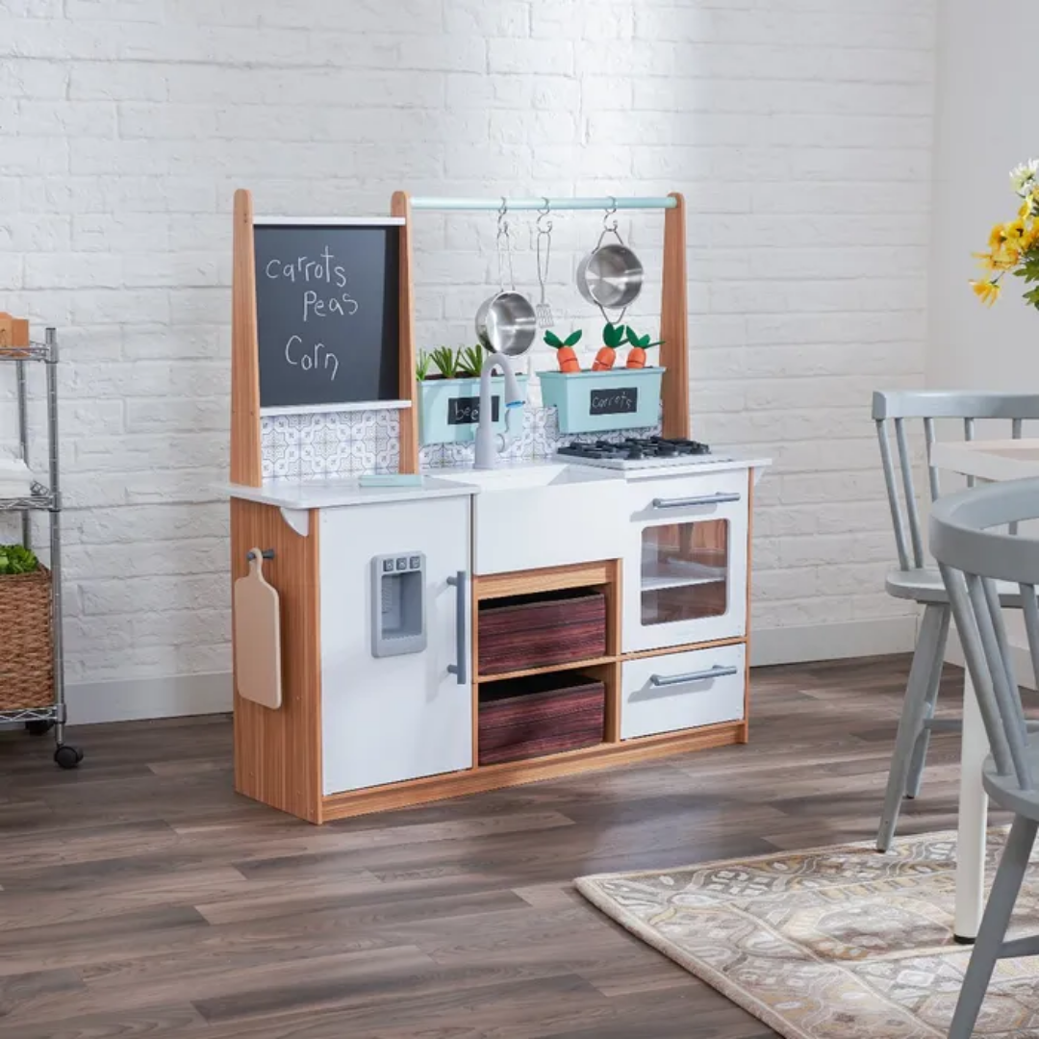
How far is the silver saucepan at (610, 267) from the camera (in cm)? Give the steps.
Endpoints: (614, 200), (606, 321)
True size ≈ 31.4 cm
Apparent size = √((614 − 606)² + (321 − 200)²) = 121 px
Focal length ≈ 1710 px
Distance from the camera = focal length × true size / apparent size = 1710 × 31.4 / 121 = 443.8 cm
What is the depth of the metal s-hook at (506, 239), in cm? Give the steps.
Endpoints: (501, 198), (508, 291)
True size ≈ 25.0 cm
Apparent size = √((508 − 501)² + (291 − 198)²) = 93 px
Distance from the camera = focal length × true size / apparent size = 1710 × 25.0 / 93 = 459.7 cm
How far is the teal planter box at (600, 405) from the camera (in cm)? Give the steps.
Endpoints: (542, 402), (660, 396)
True size ≈ 29.8 cm
Apparent size = √((660 − 542)² + (402 − 396)²) = 118 px
Distance from the camera = focal length × true size / apparent size = 1710 × 29.8 / 118 = 431.8 cm
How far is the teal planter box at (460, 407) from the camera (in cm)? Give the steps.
Endpoints: (418, 401), (526, 395)
True size ≈ 26.0 cm
Apparent size = √((526 − 418)² + (401 − 395)²) = 108 px
Distance from the camera = focal length × true size / apparent size = 1710 × 26.0 / 108 = 411.7 cm
